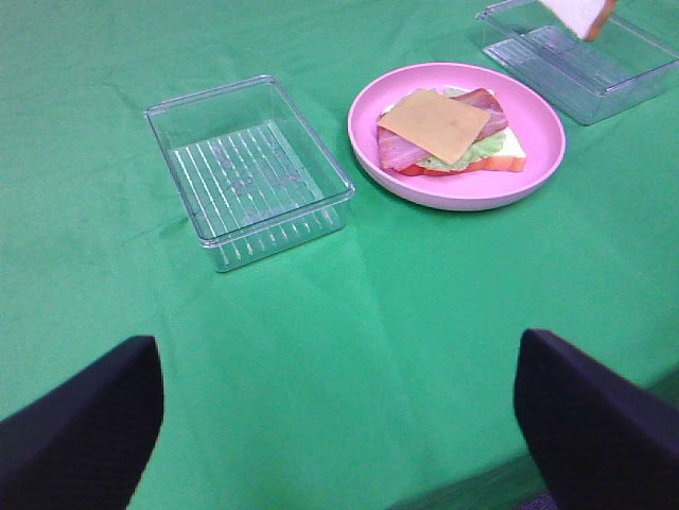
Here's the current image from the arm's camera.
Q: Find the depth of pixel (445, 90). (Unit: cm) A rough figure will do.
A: 58 centimetres
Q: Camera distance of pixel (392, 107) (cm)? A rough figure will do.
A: 54 centimetres
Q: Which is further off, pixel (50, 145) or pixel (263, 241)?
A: Pixel (50, 145)
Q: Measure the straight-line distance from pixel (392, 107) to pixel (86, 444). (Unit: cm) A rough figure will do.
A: 49 centimetres
